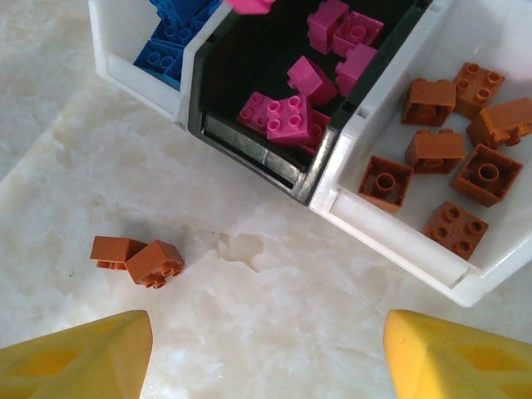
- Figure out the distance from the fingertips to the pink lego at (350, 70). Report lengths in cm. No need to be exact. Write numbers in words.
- twenty-two centimetres
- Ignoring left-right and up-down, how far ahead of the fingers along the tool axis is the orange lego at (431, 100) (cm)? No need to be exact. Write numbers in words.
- eighteen centimetres
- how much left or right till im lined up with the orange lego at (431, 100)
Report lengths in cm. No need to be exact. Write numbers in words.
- twelve centimetres right
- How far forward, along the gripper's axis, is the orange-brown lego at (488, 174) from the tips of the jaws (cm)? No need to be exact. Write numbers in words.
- fifteen centimetres
